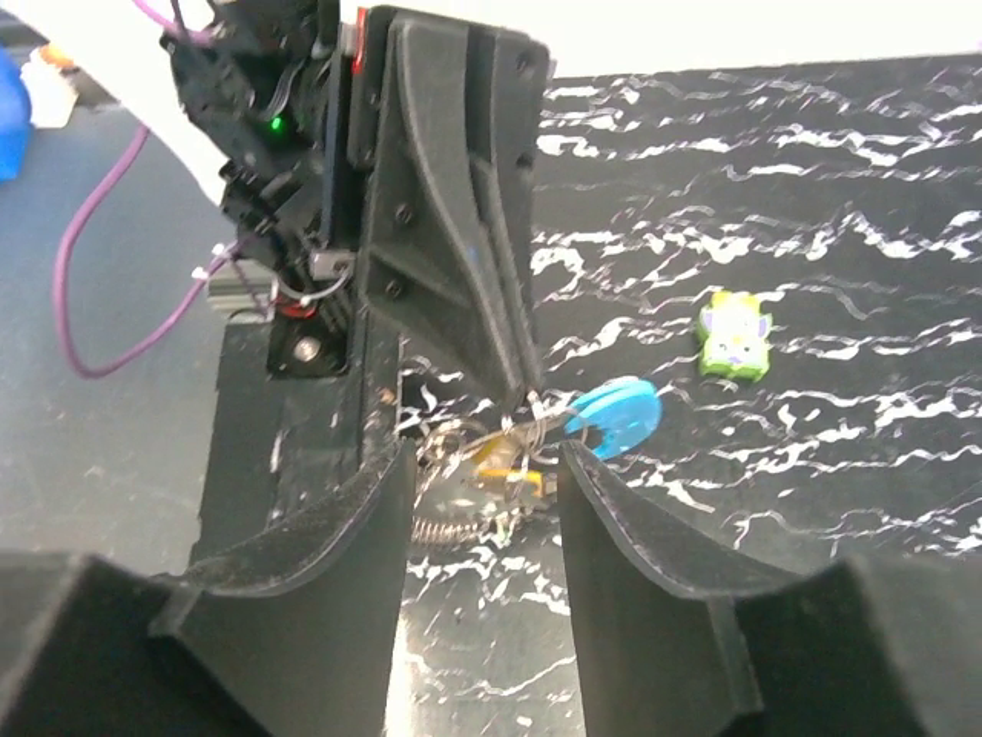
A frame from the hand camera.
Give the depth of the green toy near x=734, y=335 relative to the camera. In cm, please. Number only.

48

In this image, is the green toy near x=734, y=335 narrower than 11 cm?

Yes.

